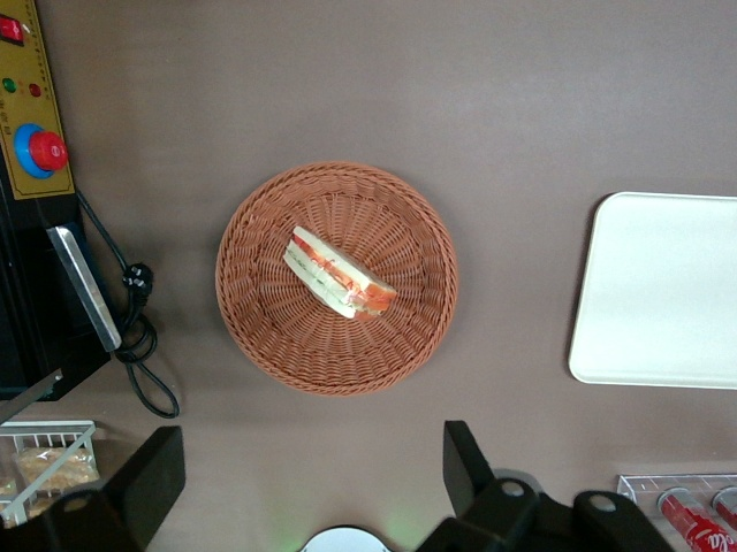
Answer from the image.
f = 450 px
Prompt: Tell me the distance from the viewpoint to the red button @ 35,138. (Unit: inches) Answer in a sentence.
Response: Relative to the camera, the red button @ 35,138 sits at a depth of 18.0 in.

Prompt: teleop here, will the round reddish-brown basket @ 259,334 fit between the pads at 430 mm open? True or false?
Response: True

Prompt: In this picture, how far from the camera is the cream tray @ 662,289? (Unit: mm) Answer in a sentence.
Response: The cream tray @ 662,289 sits 590 mm from the camera.

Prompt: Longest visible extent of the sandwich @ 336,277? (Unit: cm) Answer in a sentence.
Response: Tip to tip, the sandwich @ 336,277 measures about 14.1 cm.

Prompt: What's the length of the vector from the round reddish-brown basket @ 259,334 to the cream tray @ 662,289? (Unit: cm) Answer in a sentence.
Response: The distance from the round reddish-brown basket @ 259,334 to the cream tray @ 662,289 is 53.4 cm.

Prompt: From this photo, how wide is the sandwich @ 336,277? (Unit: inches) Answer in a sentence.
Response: To grasp the sandwich @ 336,277, the gripper must open about 2.2 in.

